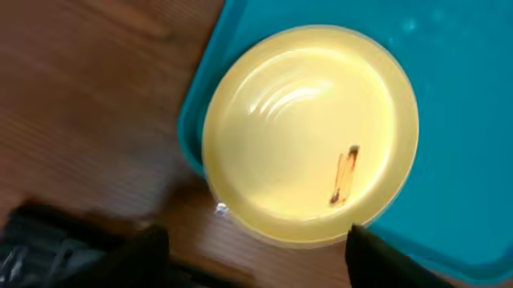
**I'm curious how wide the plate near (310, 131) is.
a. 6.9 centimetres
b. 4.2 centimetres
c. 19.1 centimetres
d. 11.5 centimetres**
c

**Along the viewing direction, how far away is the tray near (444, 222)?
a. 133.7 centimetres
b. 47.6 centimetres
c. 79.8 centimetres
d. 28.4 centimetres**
d

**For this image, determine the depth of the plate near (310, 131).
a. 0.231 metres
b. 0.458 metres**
a

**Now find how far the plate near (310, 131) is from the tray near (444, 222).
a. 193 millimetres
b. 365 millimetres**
a

